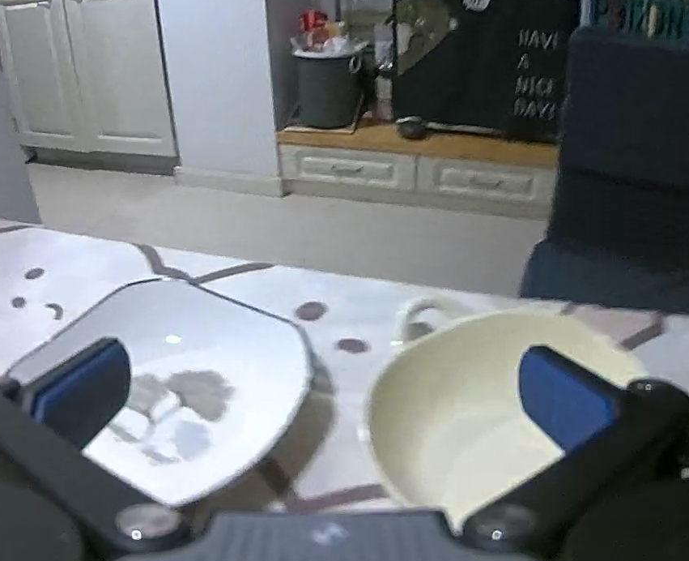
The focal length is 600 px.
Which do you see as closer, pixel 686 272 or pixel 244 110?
pixel 686 272

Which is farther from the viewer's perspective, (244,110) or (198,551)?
(244,110)

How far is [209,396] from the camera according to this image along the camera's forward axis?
1.375ft

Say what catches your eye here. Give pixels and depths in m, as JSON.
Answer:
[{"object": "table", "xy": [83, 276], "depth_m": 0.545}]

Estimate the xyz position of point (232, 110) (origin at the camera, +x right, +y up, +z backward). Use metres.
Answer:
(-0.419, 0.630, -2.158)

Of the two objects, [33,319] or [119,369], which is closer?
[119,369]

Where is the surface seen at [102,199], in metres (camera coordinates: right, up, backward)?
(-0.946, 0.300, -2.201)

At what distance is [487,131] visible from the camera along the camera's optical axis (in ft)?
6.443

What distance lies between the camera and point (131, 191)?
226.6 centimetres

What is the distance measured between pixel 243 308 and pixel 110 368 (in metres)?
0.365

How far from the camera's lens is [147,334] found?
0.473m

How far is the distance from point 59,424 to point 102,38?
2.573 metres

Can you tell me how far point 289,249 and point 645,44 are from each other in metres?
1.277

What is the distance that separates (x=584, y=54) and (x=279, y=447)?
81.6 centimetres

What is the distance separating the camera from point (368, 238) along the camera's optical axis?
192.4 cm

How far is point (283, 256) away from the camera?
1.870 meters

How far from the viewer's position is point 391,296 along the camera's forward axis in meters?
0.513

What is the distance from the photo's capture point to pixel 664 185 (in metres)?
0.963
